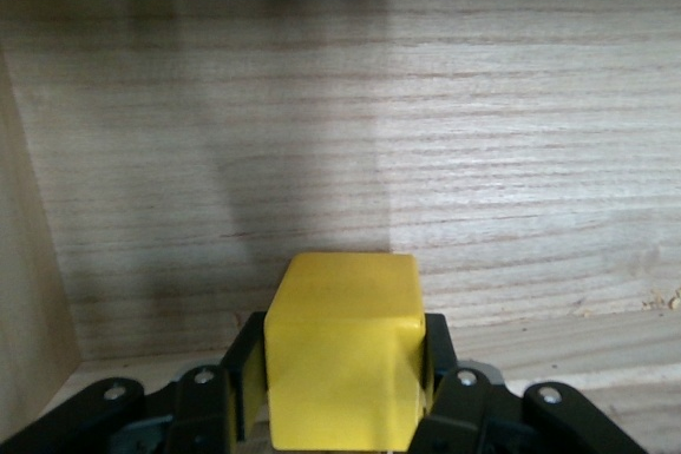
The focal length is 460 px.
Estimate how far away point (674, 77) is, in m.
0.195
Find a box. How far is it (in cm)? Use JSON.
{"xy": [523, 120], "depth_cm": 19.3}
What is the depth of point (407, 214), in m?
0.198
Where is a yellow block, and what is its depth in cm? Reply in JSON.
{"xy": [345, 321], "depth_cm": 13.4}
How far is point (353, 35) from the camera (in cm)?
17.9
